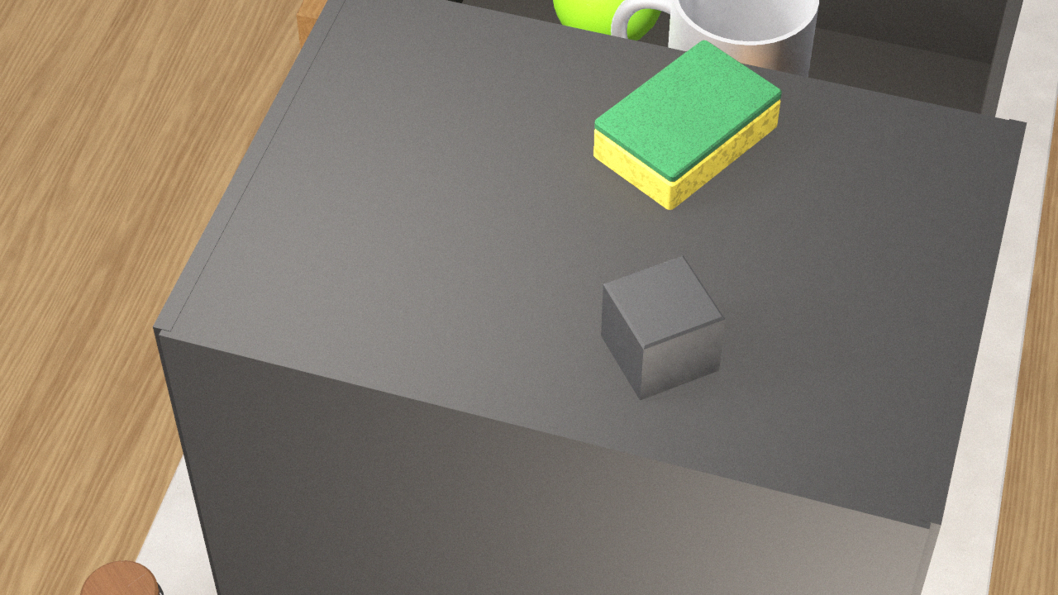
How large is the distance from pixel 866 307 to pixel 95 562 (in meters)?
1.85

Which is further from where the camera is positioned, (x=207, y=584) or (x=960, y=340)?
(x=207, y=584)

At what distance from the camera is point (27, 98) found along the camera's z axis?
10.514 ft

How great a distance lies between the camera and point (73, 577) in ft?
8.73

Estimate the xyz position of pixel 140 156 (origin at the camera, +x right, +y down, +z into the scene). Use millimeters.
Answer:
(-599, -218, 3127)

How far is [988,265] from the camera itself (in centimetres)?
103.2

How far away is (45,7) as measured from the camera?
10.942 ft

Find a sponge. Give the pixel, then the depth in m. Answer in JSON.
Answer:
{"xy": [686, 124], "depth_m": 1.056}

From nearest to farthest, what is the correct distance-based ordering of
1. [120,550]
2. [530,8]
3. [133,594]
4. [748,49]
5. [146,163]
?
[748,49] → [530,8] → [133,594] → [120,550] → [146,163]

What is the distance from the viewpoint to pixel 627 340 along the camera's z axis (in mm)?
965

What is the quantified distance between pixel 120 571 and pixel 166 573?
12.2cm

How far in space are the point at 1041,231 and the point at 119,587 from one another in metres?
1.92

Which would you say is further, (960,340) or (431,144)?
(431,144)

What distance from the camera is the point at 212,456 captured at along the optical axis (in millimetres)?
1082

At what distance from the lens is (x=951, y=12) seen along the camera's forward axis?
1.29 metres

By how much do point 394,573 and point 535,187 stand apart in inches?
9.11

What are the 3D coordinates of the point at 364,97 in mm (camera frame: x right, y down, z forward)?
(-90, -109, 1108)

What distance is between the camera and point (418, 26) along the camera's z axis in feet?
3.75
